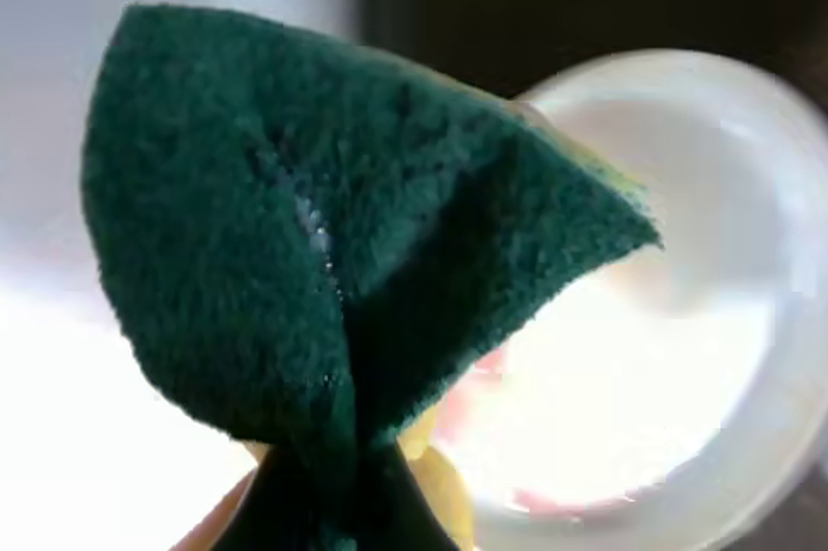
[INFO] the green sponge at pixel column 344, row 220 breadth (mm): 70
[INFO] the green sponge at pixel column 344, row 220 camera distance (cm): 8.5
